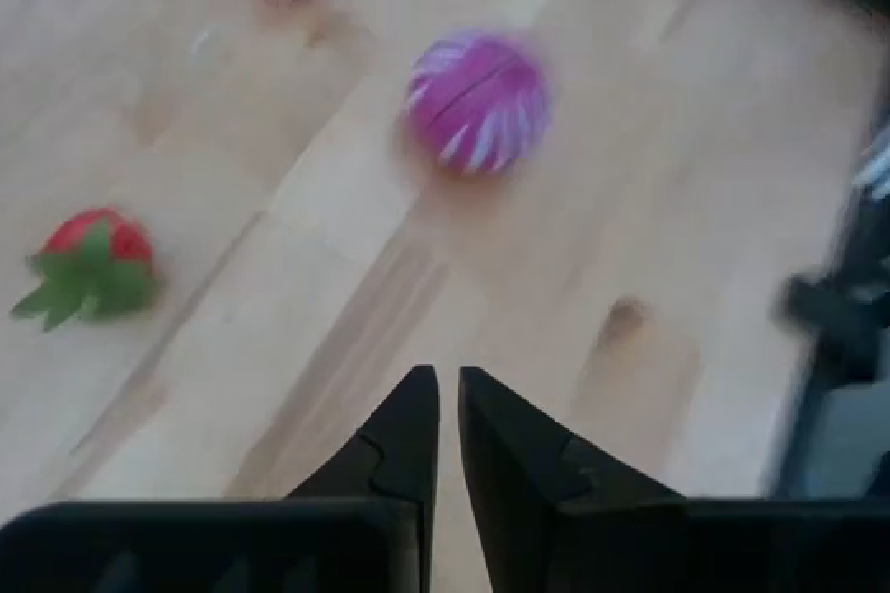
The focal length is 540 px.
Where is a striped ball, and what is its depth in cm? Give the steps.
Location: (480, 107)
Edge pixels: (433, 44), (523, 156)
Size in pixels = √((523 − 433)² + (156 − 44)²) = 144 px
Real size ≈ 5.4 cm
Depth = focal length × real size ÷ size in pixels = 540 × 5.4 ÷ 144 = 20.2 cm
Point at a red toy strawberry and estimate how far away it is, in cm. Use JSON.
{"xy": [91, 264], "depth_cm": 15.6}
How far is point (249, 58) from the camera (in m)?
0.22
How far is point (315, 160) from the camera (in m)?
0.21
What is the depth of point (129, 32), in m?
0.21
